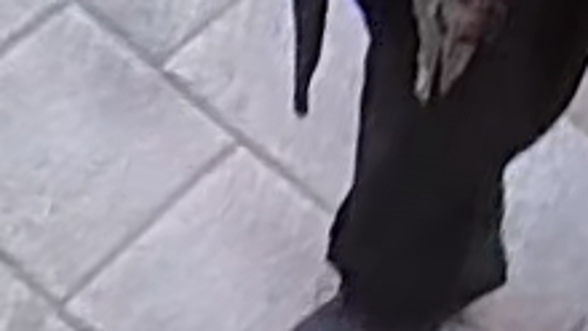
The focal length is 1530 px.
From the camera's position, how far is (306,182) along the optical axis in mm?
1447

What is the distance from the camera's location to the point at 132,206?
56.30 inches

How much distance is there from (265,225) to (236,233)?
0.029 m

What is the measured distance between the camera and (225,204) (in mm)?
1430

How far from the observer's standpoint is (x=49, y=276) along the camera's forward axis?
4.488ft

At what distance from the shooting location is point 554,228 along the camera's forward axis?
144.0 cm

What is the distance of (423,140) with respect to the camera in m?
1.021

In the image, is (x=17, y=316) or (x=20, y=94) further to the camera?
(x=20, y=94)

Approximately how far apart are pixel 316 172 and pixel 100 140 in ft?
0.688

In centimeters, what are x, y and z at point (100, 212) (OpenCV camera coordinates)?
(-17.8, 4.3, 142.2)

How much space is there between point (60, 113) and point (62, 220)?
122 millimetres

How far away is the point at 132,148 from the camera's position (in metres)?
1.470

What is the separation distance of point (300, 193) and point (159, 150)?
0.145 m

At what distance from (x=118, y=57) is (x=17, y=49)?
0.099 metres

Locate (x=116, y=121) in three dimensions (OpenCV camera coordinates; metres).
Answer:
(-0.171, -0.043, 1.486)

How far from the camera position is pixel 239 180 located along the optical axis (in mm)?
1452

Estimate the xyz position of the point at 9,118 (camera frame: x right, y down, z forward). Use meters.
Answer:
(-0.269, -0.045, 1.465)

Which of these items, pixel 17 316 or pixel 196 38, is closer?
pixel 17 316

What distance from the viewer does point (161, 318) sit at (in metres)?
1.349

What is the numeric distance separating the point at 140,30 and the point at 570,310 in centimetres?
52.2
